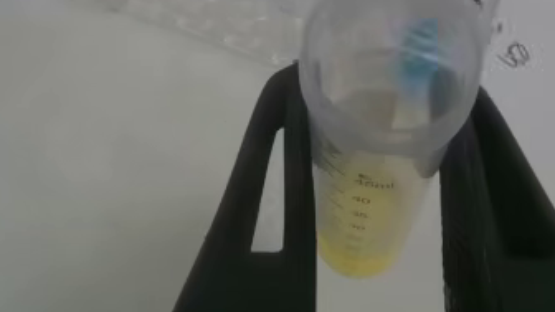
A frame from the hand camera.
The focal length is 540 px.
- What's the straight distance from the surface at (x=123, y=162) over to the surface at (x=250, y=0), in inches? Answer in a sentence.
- The direct distance between the surface at (x=123, y=162) and the surface at (x=250, y=0) works out to 5.1 inches.
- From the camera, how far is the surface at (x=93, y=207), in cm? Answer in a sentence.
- The camera sees the surface at (x=93, y=207) at a depth of 31.4 centimeters.
